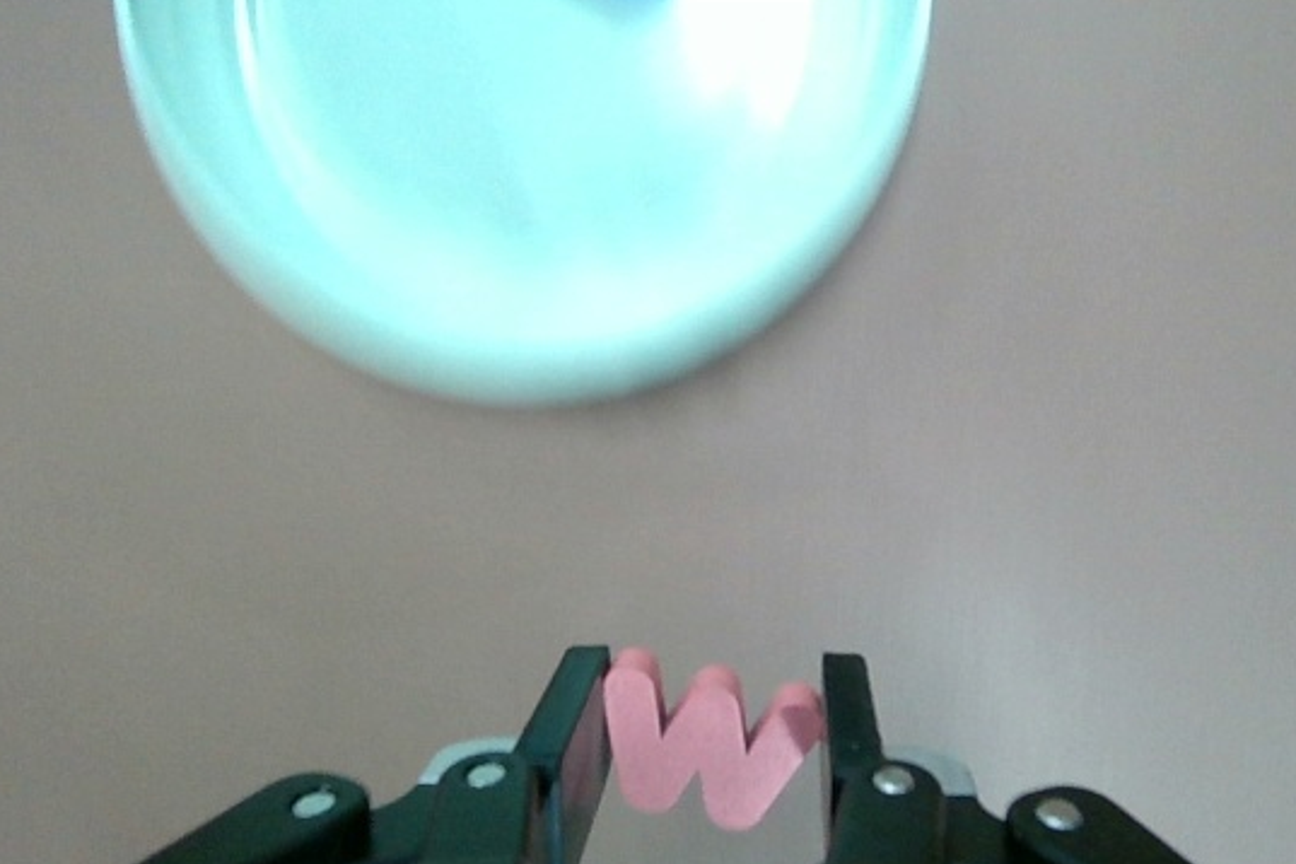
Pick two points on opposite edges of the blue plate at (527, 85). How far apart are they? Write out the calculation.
Physical size ≈ 19.1 cm
Edge pixels: (133, 96), (915, 96)
Apparent size = 915 - 133 = 782 px
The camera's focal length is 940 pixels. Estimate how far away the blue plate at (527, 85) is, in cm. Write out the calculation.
Distance = focal length * physical size / apparent size = 940 * 19.1 / 782 = 23.0 cm
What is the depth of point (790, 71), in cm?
24.5
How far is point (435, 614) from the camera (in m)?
0.267
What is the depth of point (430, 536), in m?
0.265
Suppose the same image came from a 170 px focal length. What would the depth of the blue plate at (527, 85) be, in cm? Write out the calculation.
Distance = focal length * physical size / apparent size = 170 * 19.1 / 782 = 4.2 cm
